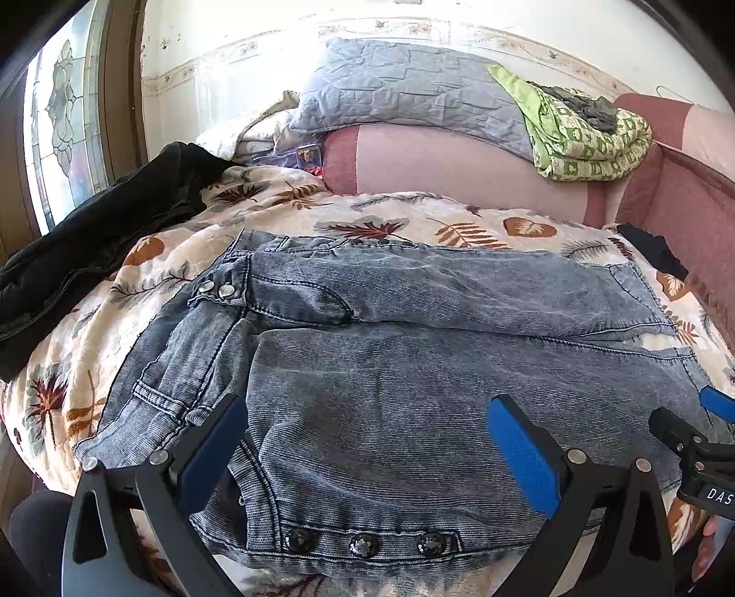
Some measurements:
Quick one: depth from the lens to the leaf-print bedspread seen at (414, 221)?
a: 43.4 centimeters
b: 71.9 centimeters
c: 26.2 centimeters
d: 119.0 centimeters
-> a: 43.4 centimeters
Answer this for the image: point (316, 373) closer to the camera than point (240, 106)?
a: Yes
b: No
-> a: Yes
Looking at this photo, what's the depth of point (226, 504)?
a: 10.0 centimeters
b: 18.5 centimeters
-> a: 10.0 centimeters
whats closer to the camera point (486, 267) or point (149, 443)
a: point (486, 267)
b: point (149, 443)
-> b: point (149, 443)
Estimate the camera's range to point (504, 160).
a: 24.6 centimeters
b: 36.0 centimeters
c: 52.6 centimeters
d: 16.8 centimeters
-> c: 52.6 centimeters
